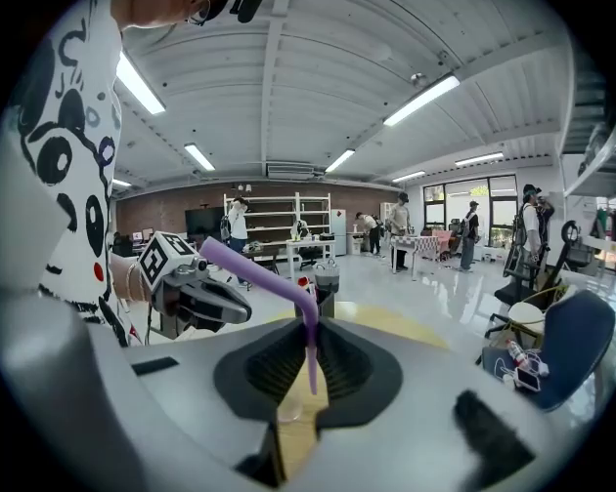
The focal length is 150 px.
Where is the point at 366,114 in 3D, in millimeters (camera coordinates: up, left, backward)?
(2254, -981, -1927)

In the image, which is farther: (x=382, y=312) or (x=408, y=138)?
(x=408, y=138)

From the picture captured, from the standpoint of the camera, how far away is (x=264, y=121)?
1.862m

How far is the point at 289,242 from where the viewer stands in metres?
2.668

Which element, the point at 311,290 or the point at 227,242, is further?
the point at 227,242

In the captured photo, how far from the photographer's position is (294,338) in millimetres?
89

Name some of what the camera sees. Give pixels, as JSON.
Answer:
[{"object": "purple straw", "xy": [311, 360]}, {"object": "clear cup", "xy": [290, 407]}]

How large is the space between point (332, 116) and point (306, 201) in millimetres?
2661

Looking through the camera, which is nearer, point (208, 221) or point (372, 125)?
point (372, 125)

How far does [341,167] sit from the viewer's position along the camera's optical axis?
14.020 feet

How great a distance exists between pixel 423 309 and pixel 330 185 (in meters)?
4.317

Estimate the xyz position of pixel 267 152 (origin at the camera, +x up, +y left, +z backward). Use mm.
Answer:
(2342, 1027, -3292)

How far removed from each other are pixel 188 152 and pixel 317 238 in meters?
3.615

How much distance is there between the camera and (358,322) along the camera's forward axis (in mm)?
444

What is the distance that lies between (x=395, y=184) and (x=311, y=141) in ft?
12.802

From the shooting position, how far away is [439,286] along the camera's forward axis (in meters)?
1.990

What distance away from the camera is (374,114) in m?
1.895

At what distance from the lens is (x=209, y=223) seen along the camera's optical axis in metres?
3.890
